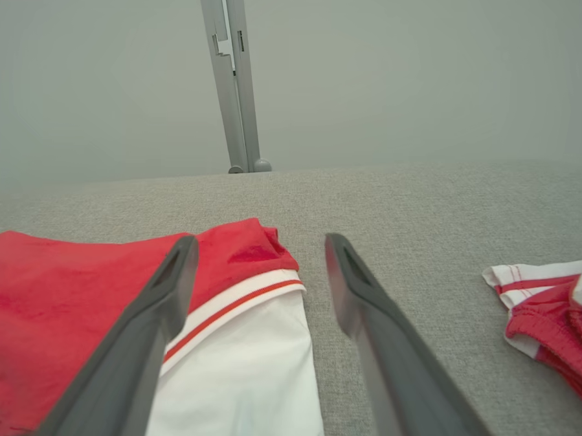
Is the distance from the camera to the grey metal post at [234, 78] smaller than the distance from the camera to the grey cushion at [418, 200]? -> no
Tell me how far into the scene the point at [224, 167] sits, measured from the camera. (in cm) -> 72.2 centimeters from the camera.
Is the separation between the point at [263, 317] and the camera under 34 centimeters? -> yes
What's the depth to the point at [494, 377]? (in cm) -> Depth: 18.6 centimeters.
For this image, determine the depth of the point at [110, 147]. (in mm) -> Around 690 millimeters.
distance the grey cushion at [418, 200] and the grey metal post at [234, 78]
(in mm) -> Roughly 455 millimeters.
